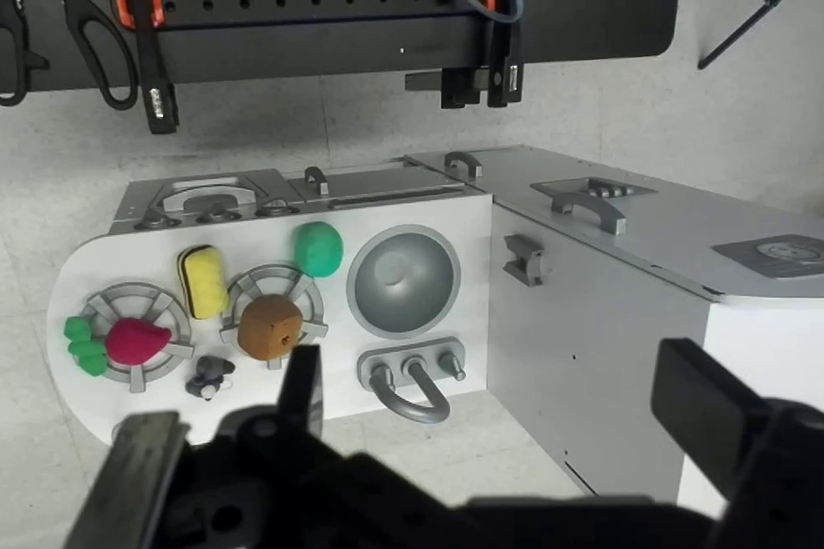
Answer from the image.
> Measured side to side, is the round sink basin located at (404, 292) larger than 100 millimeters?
Yep
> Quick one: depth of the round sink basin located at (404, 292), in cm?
86.1
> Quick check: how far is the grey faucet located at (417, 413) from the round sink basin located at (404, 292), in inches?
6.7
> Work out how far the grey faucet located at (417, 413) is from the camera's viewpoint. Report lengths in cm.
79.9
